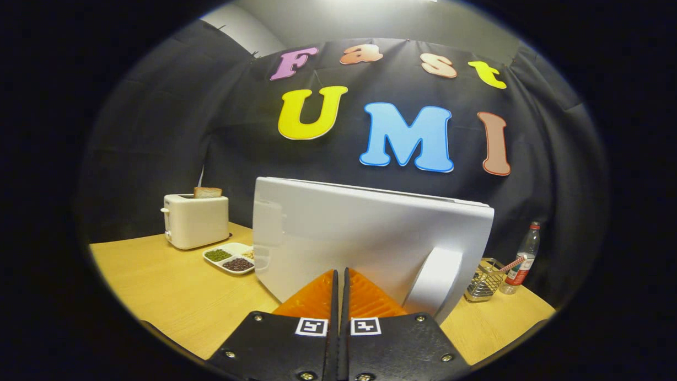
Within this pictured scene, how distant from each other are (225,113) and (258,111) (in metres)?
0.24

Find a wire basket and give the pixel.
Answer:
(485, 280)

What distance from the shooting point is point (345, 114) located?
65.0cm

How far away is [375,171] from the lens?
0.61m

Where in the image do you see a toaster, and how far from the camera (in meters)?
(195, 220), 0.382 meters

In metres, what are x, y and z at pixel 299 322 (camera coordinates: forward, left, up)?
(0.060, 0.019, -0.069)

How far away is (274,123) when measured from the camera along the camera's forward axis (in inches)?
28.30

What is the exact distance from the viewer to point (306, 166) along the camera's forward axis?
26.64 inches

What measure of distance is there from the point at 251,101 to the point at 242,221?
2.308ft

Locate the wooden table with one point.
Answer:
(168, 302)

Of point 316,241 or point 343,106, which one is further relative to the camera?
point 343,106

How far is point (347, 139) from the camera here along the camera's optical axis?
0.64 m

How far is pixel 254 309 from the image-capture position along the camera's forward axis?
21.4cm

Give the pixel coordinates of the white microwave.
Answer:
(367, 236)

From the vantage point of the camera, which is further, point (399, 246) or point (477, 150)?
point (477, 150)

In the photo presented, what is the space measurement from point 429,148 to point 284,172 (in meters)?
0.55

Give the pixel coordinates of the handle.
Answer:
[436,280]

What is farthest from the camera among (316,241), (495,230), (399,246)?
(495,230)

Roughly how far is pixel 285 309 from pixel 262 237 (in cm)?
20.8

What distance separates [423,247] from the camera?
114mm

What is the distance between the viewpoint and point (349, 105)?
64.8 cm

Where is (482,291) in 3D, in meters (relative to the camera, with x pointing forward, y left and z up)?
(0.237, -0.318, -0.251)
